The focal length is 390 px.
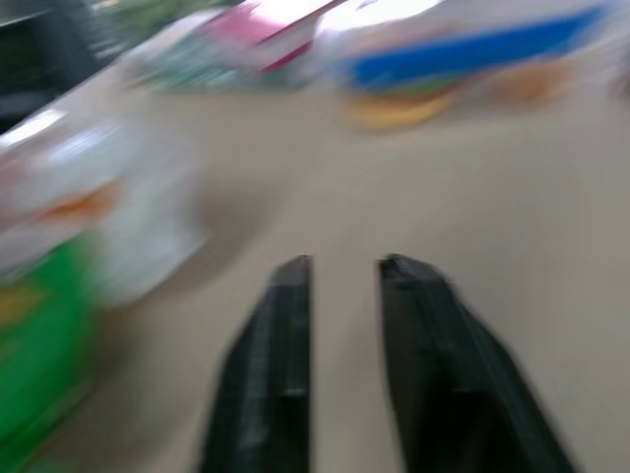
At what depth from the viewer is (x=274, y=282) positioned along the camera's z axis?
0.078 meters

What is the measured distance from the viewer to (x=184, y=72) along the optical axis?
1.490ft

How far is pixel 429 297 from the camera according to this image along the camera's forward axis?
0.071 metres

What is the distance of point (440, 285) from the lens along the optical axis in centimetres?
7.4

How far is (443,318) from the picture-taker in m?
0.067

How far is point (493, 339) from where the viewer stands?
6.7cm

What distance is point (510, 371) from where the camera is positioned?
6.4cm

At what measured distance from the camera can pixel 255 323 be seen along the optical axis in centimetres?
7.0

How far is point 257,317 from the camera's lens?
2.80 inches
